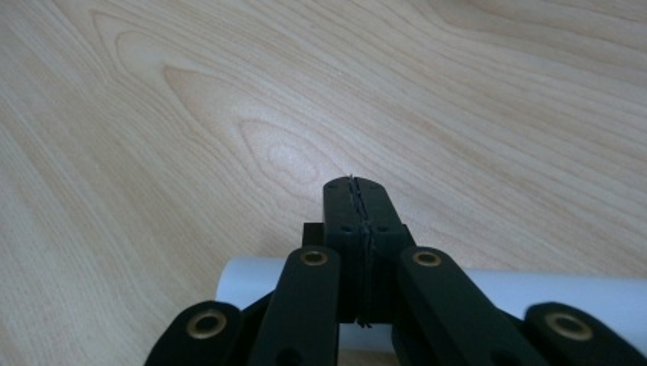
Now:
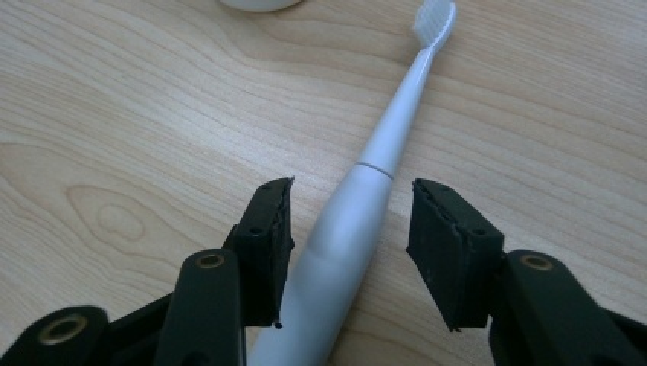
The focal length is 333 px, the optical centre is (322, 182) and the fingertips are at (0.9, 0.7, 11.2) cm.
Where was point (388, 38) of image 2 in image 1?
[619, 23]
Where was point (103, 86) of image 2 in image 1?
[290, 32]
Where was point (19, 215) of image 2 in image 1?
[189, 138]
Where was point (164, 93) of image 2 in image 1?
[353, 46]
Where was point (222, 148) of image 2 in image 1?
[413, 107]
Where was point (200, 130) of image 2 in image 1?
[390, 86]
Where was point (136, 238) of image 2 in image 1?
[306, 182]
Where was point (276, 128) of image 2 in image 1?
[478, 97]
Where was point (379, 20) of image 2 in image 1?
[609, 4]
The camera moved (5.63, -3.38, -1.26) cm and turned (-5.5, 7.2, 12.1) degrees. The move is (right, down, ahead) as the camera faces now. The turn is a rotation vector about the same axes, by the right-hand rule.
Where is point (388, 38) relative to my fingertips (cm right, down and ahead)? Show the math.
Same point in image 1: (619, 23)
Lens distortion: small
Corrected for the turn = (619, 23) rotated by (5.5, -7.2, -12.1) degrees = (525, -55)
Disparity in x = 525 - 388 = 137 px
Pixels from centre = 525 - 322 = 203 px
Depth = (focal length * move right - pixels from centre * move ahead) / disparity = (333 * 5.63 - 203 * (-1.26)) / 137 = (1874.79 - (-255.78)) / 137 = 2130.57 / 137 = 15.6 cm
Right of the camera = (x - centre x) * depth / focal length = (388 - 322) * 15.6 / 333 = 3.1 cm
Down from the camera = (y - centre y) * depth / focal length = (38 - 182) * 15.6 / 333 = -6.7 cm
From the fingertips = (right, down, depth) - fingertips = (3.1, -6.7, 15.6) - (0.9, 0.7, 11.2) = (2.2, -7.4, 4.4) cm
Would closing now pinch that exact spot? no
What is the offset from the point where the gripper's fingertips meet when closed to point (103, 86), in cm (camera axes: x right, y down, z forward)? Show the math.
Same point in image 1: (290, 32)
Lens distortion: small
Corrected for the turn = (290, 32) rotated by (5.5, -7.2, -12.1) degrees = (208, 3)
Disparity in x = 208 - 103 = 105 px
Pixels from centre = 208 - 322 = -114 px
Depth = (focal length * move right - pixels from centre * move ahead) / disparity = (333 * 5.63 - (-114) * (-1.26)) / 105 = (1874.79 - 143.64) / 105 = 1731.15 / 105 = 16.5 cm
Right of the camera ~ -11.0 cm
Down from the camera ~ -4.8 cm
From the fingertips = (right, down, depth) - fingertips = (-11.0, -4.8, 16.5) - (0.9, 0.7, 11.2) = (-11.9, -5.5, 5.3) cm
Would closing now pinch that exact spot? no
